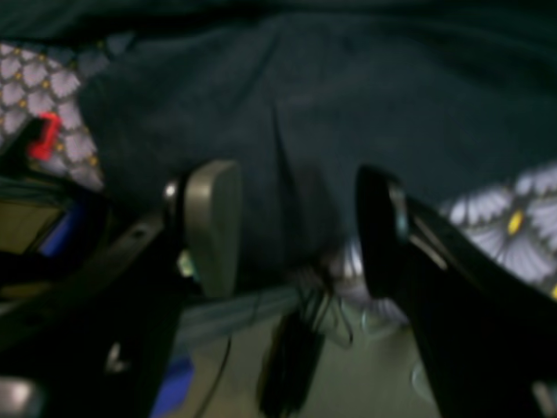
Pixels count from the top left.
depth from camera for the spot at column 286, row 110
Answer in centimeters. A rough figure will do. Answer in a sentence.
The spot at column 286, row 110 lies at roughly 16 cm from the camera.

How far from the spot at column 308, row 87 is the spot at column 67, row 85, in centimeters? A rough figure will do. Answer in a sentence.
Going straight from the spot at column 67, row 85 to the spot at column 308, row 87 covers 19 cm.

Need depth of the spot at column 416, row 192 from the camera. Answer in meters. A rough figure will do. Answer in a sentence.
The z-distance from the camera to the spot at column 416, row 192 is 0.14 m.

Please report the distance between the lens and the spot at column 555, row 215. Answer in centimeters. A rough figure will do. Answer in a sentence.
The depth of the spot at column 555, row 215 is 11 cm.

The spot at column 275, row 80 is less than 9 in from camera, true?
yes

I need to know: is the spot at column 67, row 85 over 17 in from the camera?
no

